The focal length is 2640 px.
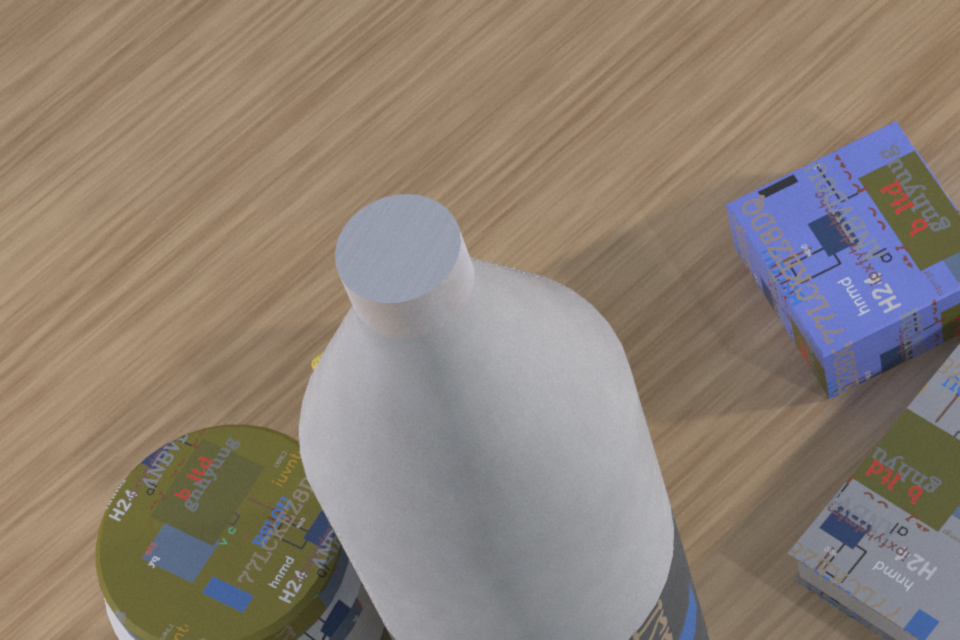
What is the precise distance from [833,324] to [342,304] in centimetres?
19.1

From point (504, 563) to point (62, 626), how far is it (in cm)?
32.4

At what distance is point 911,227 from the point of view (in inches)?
36.19

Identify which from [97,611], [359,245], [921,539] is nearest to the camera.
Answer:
[359,245]

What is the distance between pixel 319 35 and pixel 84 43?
100mm

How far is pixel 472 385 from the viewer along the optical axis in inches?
24.88

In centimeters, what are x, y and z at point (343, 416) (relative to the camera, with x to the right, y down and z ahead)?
(-3.4, 2.4, 65.2)

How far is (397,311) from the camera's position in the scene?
1.998 feet

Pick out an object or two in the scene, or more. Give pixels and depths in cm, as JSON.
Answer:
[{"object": "box", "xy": [856, 257], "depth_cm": 91.7}]

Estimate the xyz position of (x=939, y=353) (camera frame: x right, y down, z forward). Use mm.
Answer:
(161, 12, 926)

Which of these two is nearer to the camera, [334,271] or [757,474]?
[757,474]

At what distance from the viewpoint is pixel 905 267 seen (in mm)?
911

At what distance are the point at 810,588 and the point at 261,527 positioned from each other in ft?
0.663

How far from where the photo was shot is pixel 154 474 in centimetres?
81.2

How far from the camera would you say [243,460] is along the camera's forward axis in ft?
2.651

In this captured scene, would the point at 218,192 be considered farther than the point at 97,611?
Yes

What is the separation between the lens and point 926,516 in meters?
0.872

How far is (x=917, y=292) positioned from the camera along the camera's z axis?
2.971ft
